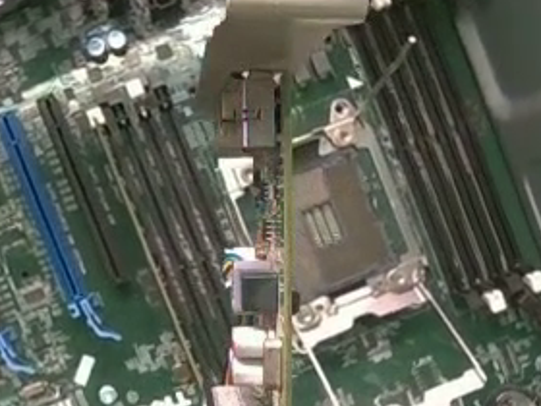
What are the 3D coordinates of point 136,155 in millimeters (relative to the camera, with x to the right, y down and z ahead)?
(-60, -21, 340)

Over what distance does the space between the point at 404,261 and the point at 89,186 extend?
0.483ft

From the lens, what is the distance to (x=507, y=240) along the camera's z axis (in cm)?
36.1

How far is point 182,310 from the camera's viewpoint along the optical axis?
34.2cm

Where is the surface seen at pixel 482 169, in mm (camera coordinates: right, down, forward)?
(96, -15, 360)

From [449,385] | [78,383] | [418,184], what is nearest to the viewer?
[449,385]

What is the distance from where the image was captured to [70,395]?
1.099ft

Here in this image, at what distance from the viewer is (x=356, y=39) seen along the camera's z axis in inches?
14.18

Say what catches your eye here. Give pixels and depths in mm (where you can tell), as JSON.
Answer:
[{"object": "CPU socket", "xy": [362, 283], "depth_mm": 352}, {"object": "gpu", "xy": [256, 379]}]

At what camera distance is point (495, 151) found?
1.205 feet

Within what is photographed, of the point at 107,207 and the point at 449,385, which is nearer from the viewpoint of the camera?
the point at 449,385

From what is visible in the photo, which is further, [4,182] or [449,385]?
[4,182]

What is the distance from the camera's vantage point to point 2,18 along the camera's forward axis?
344 mm

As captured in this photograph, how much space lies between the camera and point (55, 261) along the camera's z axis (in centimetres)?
33.1

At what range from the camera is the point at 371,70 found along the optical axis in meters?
0.36

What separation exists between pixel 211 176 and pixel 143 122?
39 mm

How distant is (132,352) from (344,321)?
9.7 centimetres

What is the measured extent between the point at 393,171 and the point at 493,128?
0.05 meters
